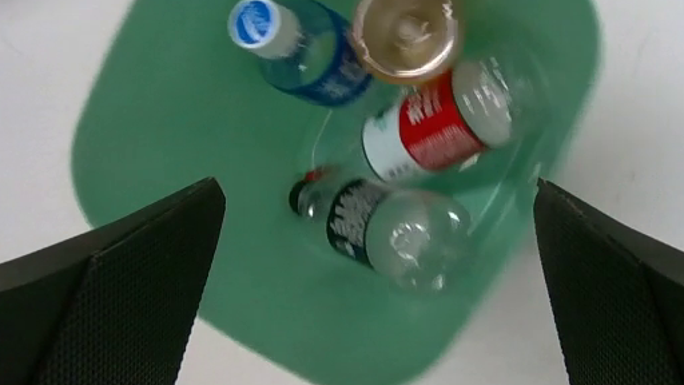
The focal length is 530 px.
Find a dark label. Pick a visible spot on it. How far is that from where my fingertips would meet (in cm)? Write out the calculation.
Where the fingertips would meet: pixel (377, 193), depth ≈ 14.9 cm
Dark label: pixel (356, 201), depth ≈ 35.1 cm
Forward = object depth − fingertip depth = 35.1 − 14.9 = 20.2 cm
Right of the fingertips ≈ -2.3 cm
Down from the fingertips ≈ 2.8 cm
Distance = √(forward² + right² + down²) = √(20.2² + (-2.3)² + 2.8²) = 20.5 cm
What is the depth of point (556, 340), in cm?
43.9
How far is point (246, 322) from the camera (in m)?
0.234
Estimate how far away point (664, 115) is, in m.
0.439
